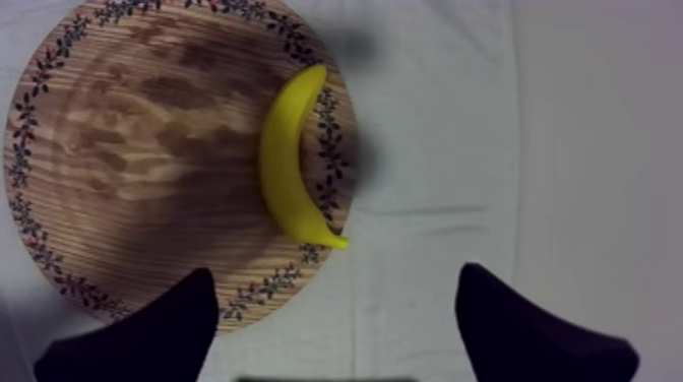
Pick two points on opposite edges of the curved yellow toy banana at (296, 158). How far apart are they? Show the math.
True span ≈ 12.5 cm
Endpoints: (287, 82), (308, 242)
Apparent span = sqrt((308 - 287)^2 + (242 - 82)^2) = 161 px
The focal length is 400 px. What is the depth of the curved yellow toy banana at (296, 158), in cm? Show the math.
Distance = focal length * true span / apparent span = 400 * 12.5 / 161 = 31.1 cm
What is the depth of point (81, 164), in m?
0.262
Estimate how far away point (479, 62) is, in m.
0.381
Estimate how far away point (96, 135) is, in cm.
26.4
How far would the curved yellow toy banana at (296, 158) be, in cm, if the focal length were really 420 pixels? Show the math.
Distance = focal length * true span / apparent span = 420 * 12.5 / 161 = 32.6 cm
